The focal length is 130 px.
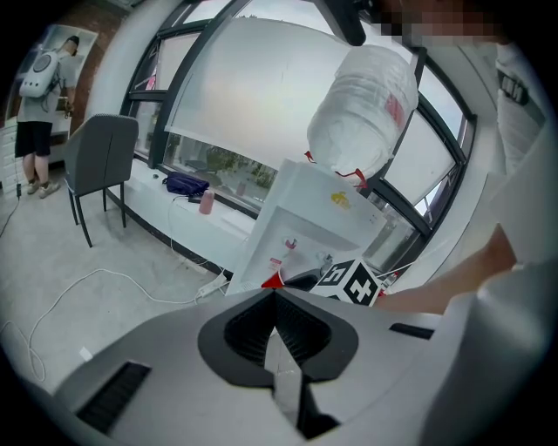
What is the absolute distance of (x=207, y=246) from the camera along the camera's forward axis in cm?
75.4

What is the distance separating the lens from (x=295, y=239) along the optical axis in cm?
34.3

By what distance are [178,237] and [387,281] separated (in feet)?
5.182

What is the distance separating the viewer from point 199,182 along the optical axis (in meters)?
0.870

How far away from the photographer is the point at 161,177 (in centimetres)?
84.2

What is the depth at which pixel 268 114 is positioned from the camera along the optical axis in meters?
0.742

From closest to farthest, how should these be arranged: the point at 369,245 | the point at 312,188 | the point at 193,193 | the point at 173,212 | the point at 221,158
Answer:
the point at 312,188 < the point at 369,245 < the point at 173,212 < the point at 193,193 < the point at 221,158

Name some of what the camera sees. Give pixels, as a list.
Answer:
- large water bottle [362,109]

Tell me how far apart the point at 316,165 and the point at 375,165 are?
0.528 feet

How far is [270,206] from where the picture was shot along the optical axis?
27.8cm

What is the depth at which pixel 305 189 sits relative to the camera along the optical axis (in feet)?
0.836

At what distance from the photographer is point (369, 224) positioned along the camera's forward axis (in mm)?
278

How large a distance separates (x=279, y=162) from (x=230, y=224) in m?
0.530

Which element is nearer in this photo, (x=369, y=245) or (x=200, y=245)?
(x=369, y=245)

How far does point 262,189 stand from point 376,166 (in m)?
0.795

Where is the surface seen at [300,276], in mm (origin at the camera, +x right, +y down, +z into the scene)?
(52, 124, 293)

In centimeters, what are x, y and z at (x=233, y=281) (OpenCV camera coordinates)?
(-14.4, 18.8, 39.0)

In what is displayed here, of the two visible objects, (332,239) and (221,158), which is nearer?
(332,239)
